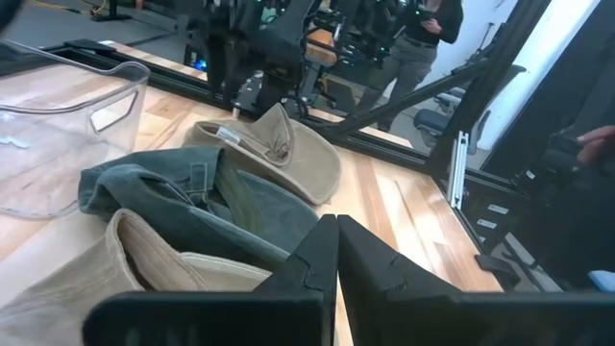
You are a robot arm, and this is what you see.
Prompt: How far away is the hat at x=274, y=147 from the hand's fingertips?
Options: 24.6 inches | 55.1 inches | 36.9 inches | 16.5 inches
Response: 16.5 inches

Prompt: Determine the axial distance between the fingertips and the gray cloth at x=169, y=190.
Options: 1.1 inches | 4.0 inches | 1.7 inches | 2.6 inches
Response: 4.0 inches

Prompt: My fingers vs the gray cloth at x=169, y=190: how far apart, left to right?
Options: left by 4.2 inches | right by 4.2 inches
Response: left by 4.2 inches

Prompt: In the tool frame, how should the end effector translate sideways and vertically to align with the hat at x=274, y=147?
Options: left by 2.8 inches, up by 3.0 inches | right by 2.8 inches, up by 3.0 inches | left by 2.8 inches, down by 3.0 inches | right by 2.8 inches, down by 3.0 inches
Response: left by 2.8 inches, down by 3.0 inches

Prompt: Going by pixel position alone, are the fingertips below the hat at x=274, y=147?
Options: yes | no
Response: yes

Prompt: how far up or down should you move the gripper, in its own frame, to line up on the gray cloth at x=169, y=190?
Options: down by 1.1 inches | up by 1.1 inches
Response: down by 1.1 inches

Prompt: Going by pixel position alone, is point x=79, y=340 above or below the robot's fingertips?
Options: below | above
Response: below

